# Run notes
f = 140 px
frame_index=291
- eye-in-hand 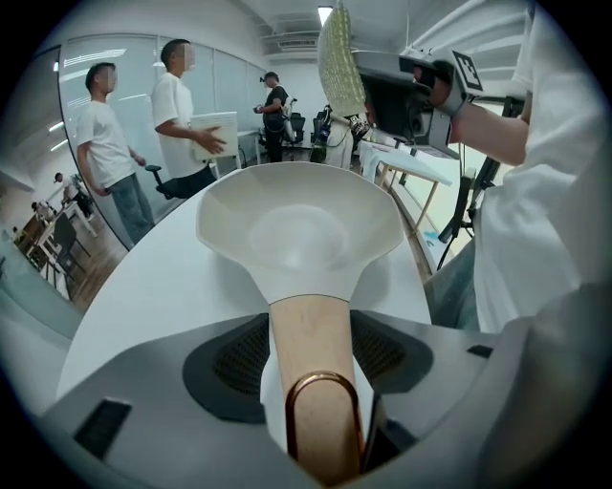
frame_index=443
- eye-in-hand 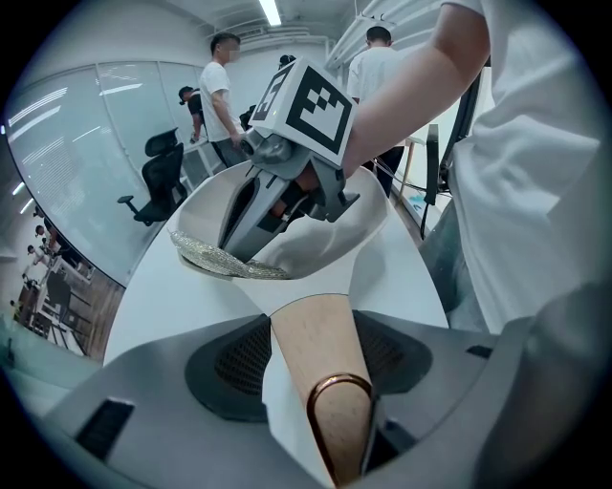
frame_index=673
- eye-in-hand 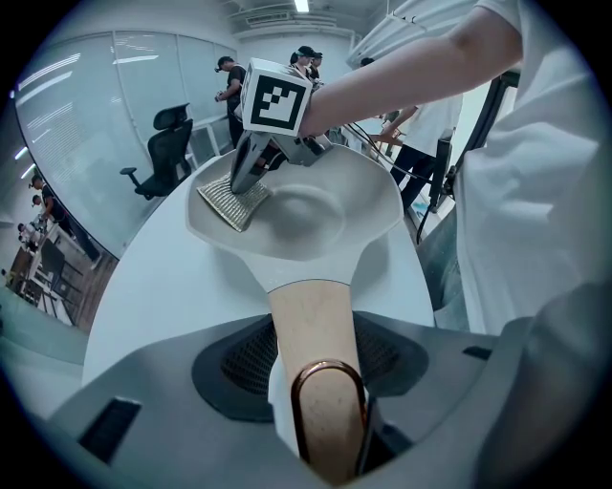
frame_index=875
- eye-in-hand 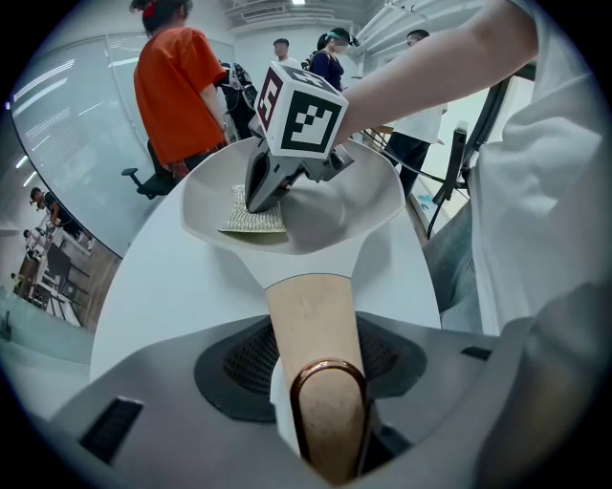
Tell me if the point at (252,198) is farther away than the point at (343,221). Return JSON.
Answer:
{"result": false}
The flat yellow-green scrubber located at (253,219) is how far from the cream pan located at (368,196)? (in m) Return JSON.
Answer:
{"result_m": 0.190}
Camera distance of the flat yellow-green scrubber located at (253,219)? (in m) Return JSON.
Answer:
{"result_m": 0.214}
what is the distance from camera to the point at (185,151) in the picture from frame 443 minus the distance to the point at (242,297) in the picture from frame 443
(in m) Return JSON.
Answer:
{"result_m": 1.380}
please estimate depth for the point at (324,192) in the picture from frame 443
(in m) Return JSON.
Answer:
{"result_m": 0.123}
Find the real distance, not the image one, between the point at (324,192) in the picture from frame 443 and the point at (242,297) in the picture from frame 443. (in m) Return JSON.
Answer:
{"result_m": 0.173}
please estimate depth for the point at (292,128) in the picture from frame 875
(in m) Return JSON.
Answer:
{"result_m": 0.104}
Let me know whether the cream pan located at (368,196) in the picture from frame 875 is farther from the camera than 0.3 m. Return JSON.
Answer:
{"result": false}
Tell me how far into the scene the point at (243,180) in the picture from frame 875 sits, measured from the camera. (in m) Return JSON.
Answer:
{"result_m": 0.266}
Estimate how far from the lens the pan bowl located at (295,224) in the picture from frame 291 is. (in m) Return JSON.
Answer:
{"result_m": 0.297}
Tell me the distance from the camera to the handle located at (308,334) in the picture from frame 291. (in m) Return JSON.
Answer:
{"result_m": 0.072}
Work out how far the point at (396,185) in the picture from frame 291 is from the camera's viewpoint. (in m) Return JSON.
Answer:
{"result_m": 2.356}
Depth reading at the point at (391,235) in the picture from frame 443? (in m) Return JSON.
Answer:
{"result_m": 0.238}
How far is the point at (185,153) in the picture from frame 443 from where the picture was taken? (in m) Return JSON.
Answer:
{"result_m": 1.585}
